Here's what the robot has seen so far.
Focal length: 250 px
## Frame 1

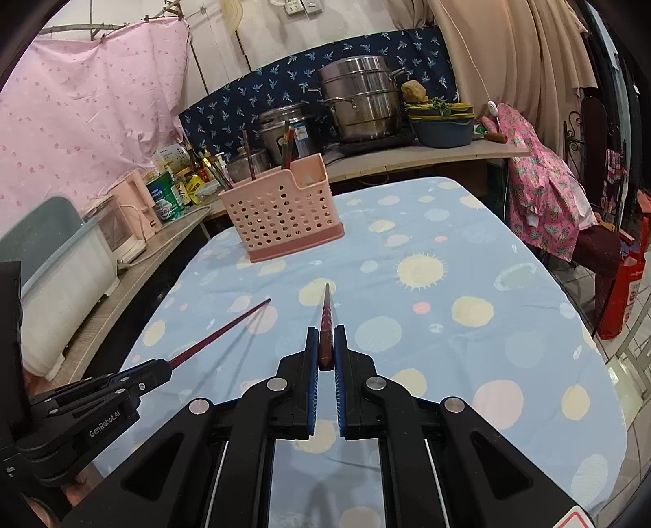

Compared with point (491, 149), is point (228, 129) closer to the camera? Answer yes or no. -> No.
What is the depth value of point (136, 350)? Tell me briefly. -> Point (136, 350) has a depth from the camera of 35.1 cm.
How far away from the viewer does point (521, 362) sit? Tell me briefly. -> Seen from the camera, point (521, 362) lies at a depth of 16.7 cm.
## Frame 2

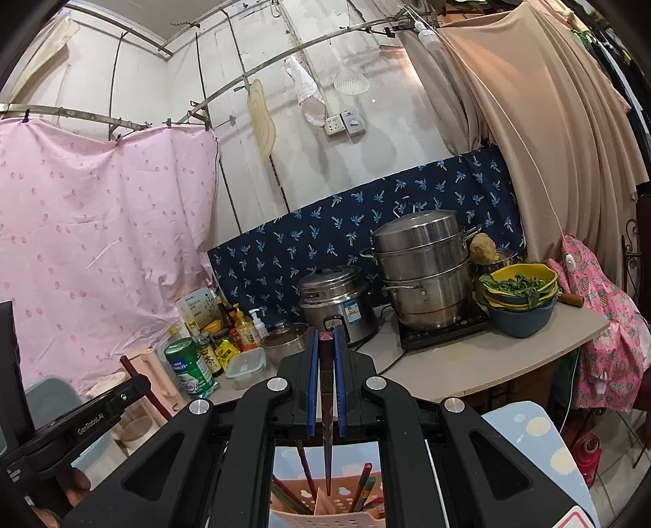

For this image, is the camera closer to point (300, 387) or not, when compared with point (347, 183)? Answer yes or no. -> Yes.
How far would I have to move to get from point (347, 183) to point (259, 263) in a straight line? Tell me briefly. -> Point (259, 263) lies at a distance from point (347, 183) of about 54.6 cm.
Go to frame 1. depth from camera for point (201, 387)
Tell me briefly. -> In camera coordinates, point (201, 387) has a depth of 25.6 cm.
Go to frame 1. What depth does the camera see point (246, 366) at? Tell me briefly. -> Looking through the camera, point (246, 366) is about 26.9 cm away.
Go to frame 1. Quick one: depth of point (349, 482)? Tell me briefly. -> Point (349, 482) is at a depth of 14.1 cm.
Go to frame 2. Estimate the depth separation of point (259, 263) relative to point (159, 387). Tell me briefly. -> The depth of point (259, 263) exceeds that of point (159, 387) by 57.9 cm.
